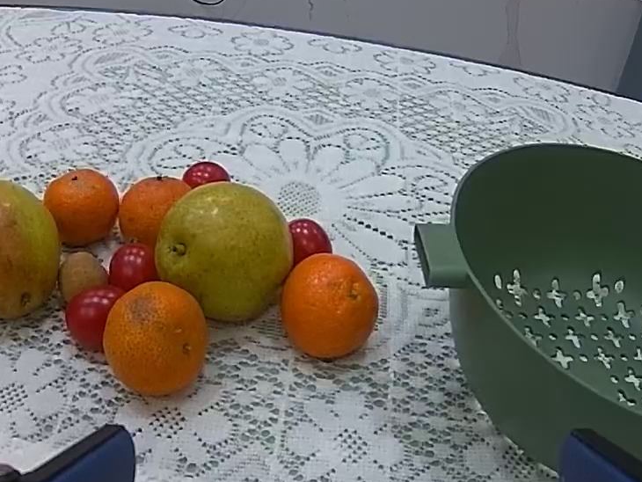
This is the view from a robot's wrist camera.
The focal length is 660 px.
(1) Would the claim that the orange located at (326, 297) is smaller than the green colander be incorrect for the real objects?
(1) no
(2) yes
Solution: 1
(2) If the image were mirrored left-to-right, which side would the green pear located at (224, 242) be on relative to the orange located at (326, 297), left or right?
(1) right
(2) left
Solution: 1
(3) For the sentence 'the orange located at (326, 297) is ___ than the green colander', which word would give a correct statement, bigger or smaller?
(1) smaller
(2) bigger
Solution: 1
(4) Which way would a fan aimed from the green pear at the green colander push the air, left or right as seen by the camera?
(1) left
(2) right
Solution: 2
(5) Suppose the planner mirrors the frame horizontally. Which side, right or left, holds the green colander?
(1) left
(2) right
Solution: 1
